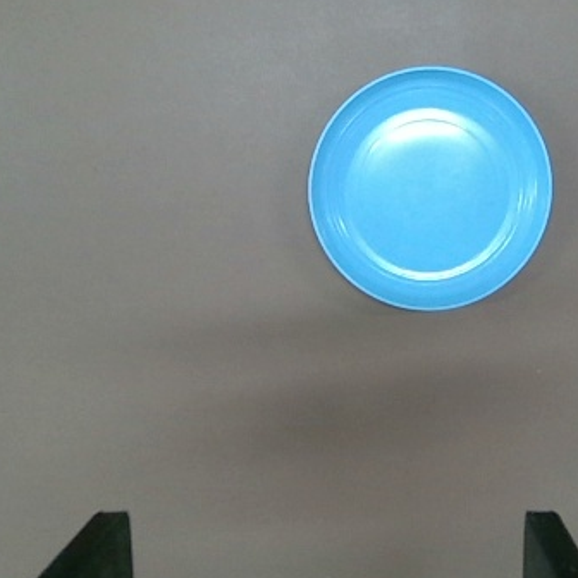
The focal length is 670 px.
Q1. State the distance between the gripper fingertips and the blue plate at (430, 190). Roughly is fine. Reply in plain English.
A1. The separation between the fingertips and the blue plate measures 17 inches.

